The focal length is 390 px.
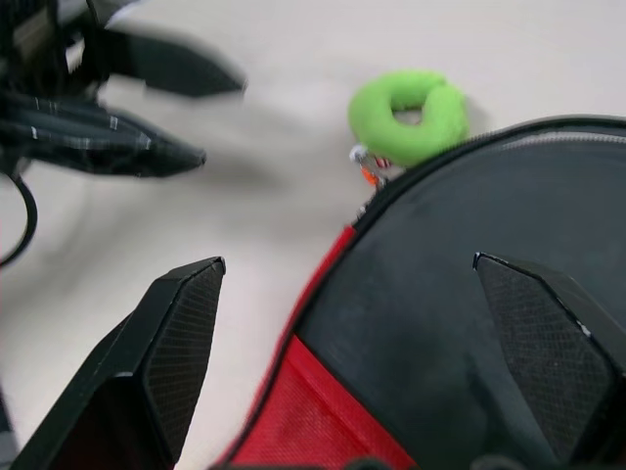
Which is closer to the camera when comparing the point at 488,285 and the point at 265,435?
the point at 488,285

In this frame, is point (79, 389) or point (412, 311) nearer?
point (79, 389)

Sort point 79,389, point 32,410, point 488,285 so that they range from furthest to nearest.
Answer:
point 32,410
point 488,285
point 79,389

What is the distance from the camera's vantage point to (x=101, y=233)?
0.245 m

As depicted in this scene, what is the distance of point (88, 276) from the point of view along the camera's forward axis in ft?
0.754

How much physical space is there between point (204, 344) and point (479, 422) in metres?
0.092

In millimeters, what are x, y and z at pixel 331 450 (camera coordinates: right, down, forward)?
(7, 73, 128)

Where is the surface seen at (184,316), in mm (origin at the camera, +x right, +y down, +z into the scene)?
(-25, 16, 76)

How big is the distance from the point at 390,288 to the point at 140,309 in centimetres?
10.7

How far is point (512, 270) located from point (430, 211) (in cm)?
8.6

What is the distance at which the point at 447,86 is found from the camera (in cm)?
20.7

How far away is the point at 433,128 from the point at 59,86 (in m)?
0.173

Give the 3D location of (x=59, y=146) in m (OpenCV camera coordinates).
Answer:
(-0.081, -0.028, 0.123)

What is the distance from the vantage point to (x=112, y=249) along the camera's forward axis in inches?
9.26

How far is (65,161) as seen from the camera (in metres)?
0.132

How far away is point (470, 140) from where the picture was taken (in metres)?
0.184

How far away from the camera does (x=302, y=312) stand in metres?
0.159

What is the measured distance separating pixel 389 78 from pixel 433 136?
0.052 meters

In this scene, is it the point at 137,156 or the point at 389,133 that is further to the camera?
the point at 389,133

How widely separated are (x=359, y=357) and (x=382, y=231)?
56mm

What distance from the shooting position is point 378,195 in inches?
7.16

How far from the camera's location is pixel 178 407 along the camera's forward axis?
0.071m

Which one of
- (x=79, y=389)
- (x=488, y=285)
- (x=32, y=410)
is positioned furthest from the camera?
(x=32, y=410)
